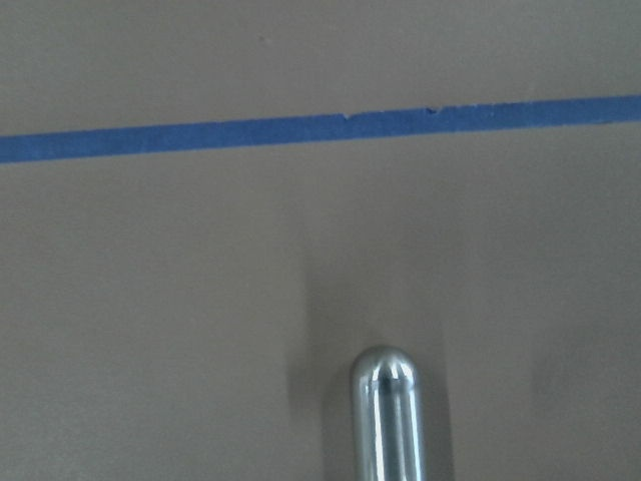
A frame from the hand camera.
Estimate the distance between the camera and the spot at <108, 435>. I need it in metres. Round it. ~0.18 m
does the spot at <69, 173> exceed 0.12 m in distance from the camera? yes
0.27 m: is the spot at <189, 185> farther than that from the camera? no
